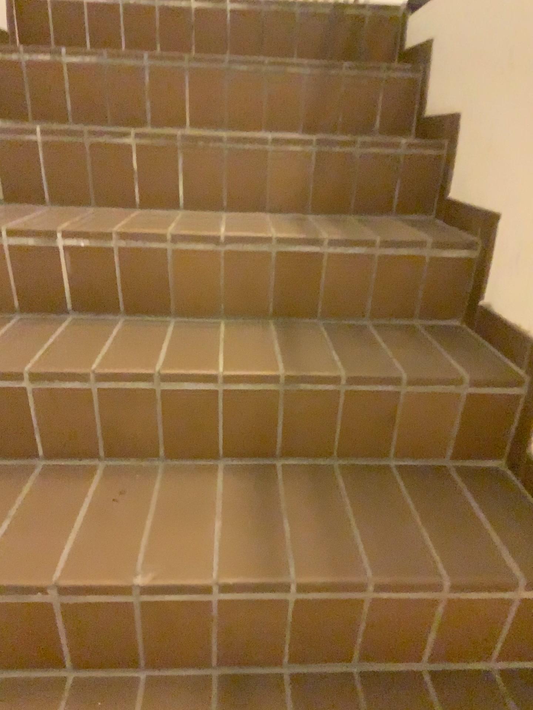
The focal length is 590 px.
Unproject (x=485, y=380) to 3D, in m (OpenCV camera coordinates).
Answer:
(0.38, 0.06, 1.00)

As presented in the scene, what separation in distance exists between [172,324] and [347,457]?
17.1 inches

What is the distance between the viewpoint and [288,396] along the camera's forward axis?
1002 mm

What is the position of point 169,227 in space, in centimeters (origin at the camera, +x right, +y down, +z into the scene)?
(-19, -24, 116)

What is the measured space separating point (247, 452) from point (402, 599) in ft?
1.22

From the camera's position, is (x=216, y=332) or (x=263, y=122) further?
(x=263, y=122)

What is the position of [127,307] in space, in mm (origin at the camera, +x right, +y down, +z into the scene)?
(-286, -82, 1215)

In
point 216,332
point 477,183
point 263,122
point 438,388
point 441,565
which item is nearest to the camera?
point 441,565

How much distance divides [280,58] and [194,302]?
850mm

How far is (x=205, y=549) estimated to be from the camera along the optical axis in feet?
2.77

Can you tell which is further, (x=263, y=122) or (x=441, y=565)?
(x=263, y=122)

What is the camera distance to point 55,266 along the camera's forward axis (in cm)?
117

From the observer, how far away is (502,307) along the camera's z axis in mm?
1096

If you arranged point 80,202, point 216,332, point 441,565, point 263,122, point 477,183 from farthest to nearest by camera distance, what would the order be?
point 263,122, point 80,202, point 477,183, point 216,332, point 441,565

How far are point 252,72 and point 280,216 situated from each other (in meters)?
0.54

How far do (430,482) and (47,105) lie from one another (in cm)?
135

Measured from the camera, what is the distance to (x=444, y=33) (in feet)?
4.77

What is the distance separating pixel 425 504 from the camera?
957 mm

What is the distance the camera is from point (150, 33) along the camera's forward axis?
1.73 meters

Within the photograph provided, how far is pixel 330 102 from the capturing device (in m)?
1.58

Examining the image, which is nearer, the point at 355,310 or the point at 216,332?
the point at 216,332

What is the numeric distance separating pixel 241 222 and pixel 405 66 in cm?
75

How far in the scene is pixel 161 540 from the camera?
858 mm
